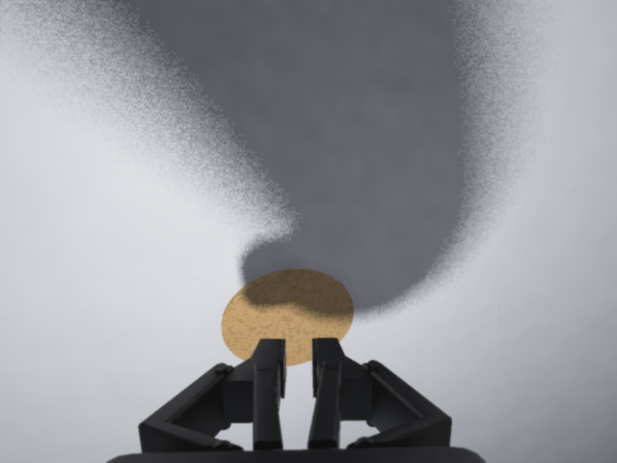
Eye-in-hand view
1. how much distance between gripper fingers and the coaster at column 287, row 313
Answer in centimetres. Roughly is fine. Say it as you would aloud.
Ten centimetres.
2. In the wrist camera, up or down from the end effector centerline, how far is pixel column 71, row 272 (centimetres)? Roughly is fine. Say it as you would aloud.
Two centimetres up.
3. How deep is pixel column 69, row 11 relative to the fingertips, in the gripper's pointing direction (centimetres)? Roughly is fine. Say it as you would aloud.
Two centimetres.
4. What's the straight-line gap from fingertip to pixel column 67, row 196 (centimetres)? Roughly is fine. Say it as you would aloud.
Fourteen centimetres.
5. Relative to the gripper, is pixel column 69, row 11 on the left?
Yes.
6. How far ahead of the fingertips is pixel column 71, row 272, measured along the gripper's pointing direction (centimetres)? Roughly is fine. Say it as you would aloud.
Five centimetres.
